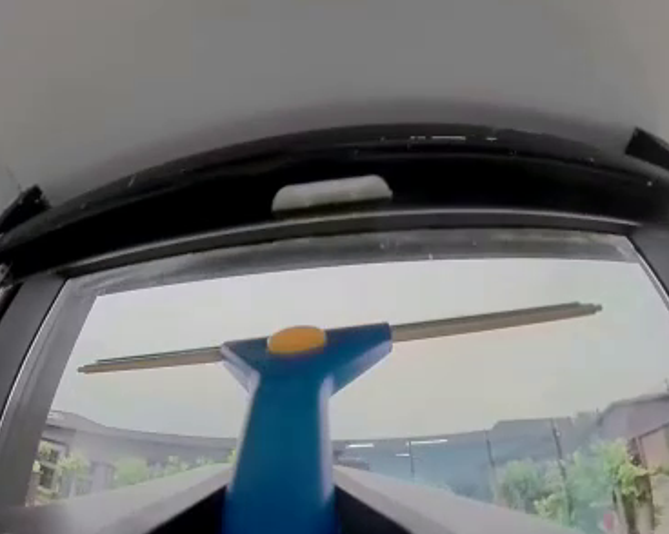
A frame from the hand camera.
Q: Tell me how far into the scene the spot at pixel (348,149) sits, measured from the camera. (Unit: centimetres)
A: roughly 17.9 centimetres
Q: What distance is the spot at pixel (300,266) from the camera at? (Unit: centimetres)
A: roughly 27.0 centimetres
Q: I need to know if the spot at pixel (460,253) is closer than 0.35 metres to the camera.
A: yes
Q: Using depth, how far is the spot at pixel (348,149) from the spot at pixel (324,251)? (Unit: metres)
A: roughly 0.114 metres
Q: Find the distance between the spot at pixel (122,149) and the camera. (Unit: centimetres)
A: roughly 27.8 centimetres
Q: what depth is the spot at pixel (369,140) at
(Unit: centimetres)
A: roughly 18.1 centimetres
